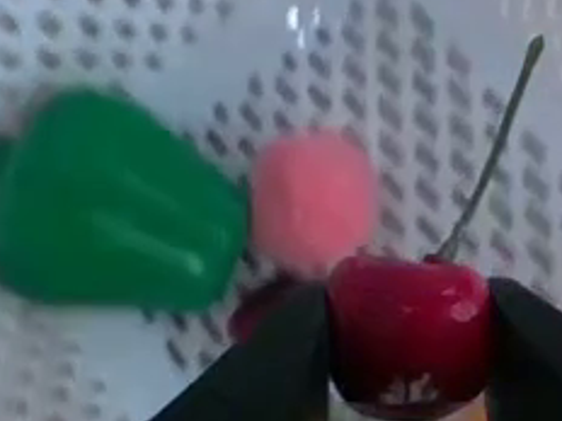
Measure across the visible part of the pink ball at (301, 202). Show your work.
Real size ≈ 2.8 cm
Edges: (250, 202), (376, 202)
Apparent size = 376 - 250 = 126 px
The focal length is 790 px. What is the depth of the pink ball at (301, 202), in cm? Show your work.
Distance from the camera = focal length × real size / apparent size = 790 × 2.8 / 126 = 17.6 cm
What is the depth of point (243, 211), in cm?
17.2
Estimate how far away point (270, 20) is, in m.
0.20
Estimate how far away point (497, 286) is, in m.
0.10
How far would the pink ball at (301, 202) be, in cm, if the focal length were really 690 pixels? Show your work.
Distance from the camera = focal length × real size / apparent size = 690 × 2.8 / 126 = 15.3 cm
